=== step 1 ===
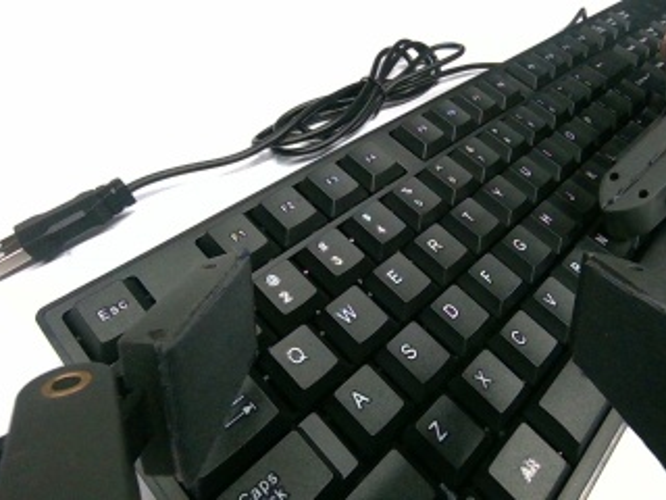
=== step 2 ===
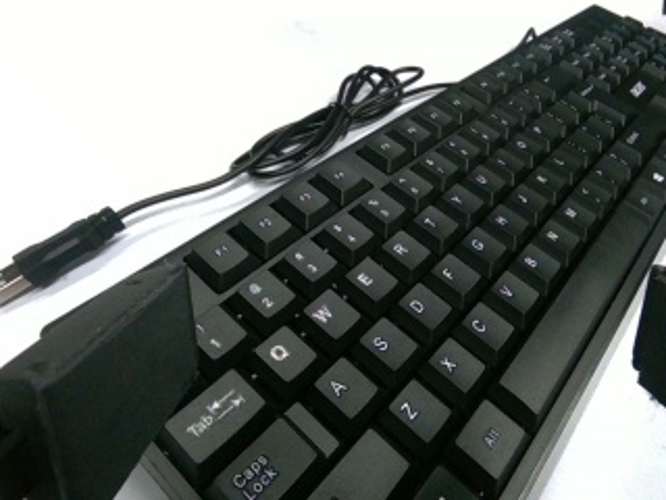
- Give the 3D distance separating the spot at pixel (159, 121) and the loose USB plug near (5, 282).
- 4.1 inches
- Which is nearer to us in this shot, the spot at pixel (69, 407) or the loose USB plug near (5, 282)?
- the spot at pixel (69, 407)
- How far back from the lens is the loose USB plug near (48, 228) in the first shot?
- 5.8 inches
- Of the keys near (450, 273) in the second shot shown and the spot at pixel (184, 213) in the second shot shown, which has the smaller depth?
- the keys near (450, 273) in the second shot shown
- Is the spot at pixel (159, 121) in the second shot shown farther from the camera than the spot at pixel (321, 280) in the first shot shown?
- yes
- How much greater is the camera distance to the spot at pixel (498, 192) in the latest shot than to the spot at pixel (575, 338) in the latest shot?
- 1.7 inches
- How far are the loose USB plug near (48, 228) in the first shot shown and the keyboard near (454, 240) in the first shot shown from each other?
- 5.0 inches
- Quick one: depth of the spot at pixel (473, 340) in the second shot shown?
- 5.5 inches
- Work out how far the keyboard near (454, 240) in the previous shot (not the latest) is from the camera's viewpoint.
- 5.7 inches
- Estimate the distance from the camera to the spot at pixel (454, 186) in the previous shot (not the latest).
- 6.3 inches
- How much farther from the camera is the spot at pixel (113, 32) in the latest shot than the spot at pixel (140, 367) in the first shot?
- 8.5 inches
